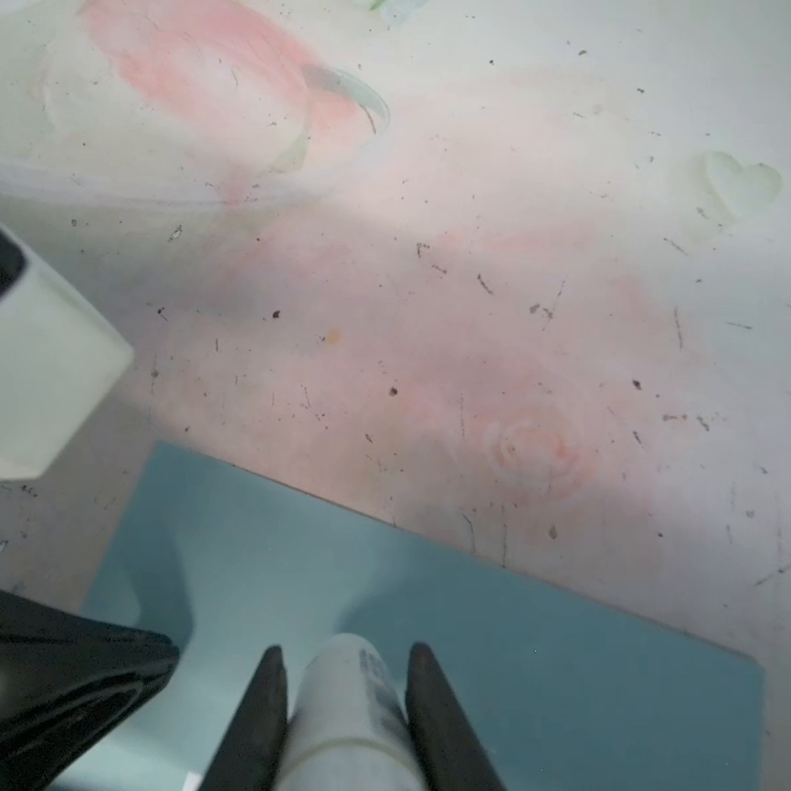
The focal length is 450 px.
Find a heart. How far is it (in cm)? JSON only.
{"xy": [746, 188], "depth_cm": 20.3}
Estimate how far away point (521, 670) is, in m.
0.15
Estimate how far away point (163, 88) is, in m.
0.22
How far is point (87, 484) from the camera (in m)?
0.17
